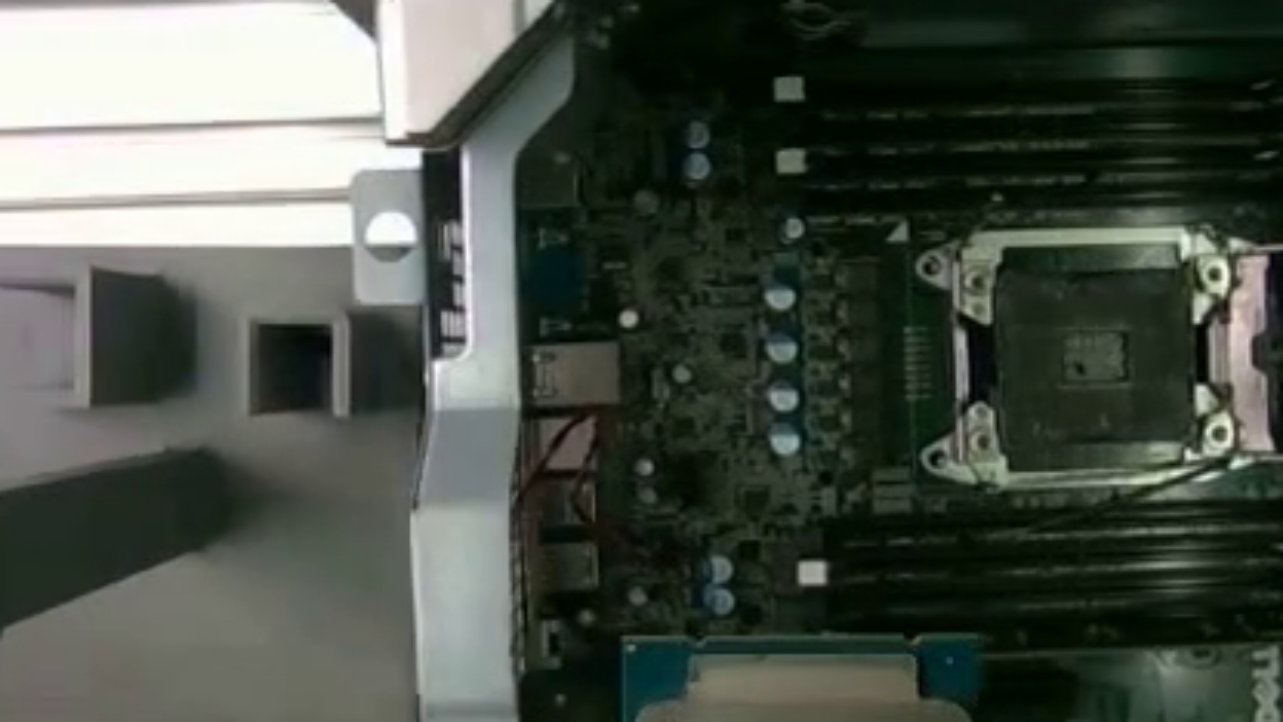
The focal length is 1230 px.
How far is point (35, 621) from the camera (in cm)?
36.4
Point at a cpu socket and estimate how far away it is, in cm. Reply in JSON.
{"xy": [1077, 325], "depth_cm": 35.7}
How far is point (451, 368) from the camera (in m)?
0.22
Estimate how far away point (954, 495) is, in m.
0.36
